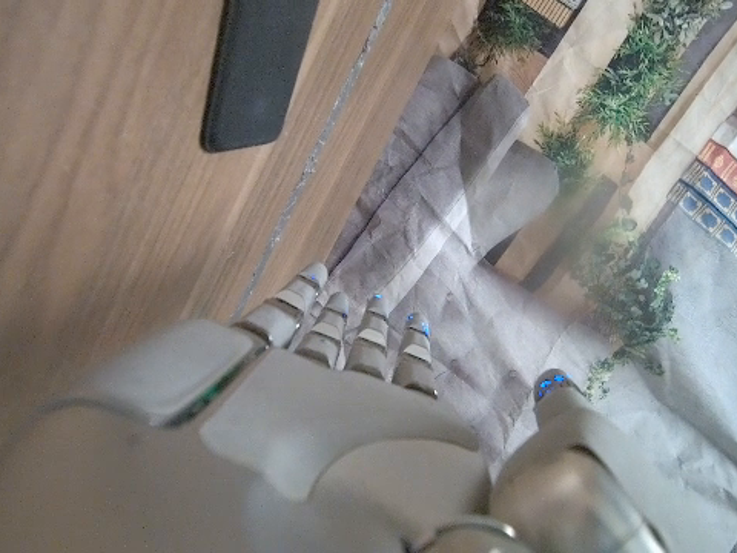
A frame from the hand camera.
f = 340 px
- Which has more distance from the camera: the spot at column 103, row 69 or the spot at column 654, row 171?
- The spot at column 654, row 171
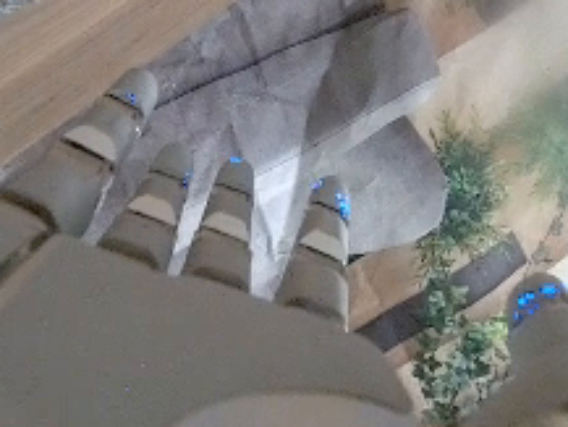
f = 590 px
- Which has more distance from the camera: the spot at column 71, row 51 or the spot at column 391, row 208?
- The spot at column 391, row 208
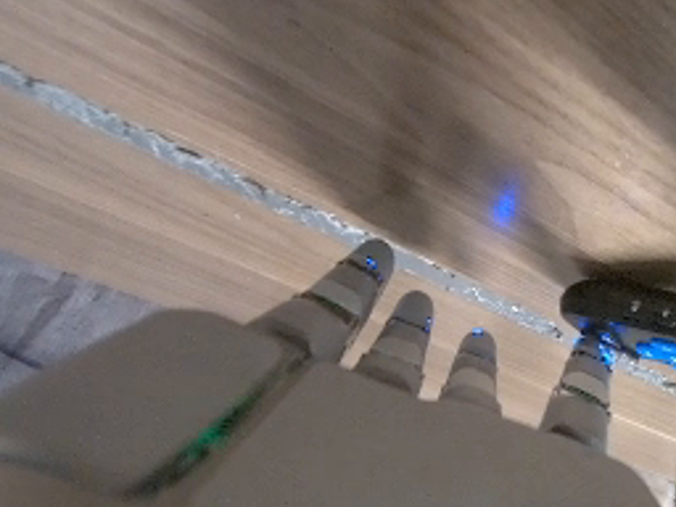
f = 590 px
- Which has more distance from the camera: the spot at column 3, row 278 or the spot at column 489, row 312?
- The spot at column 3, row 278
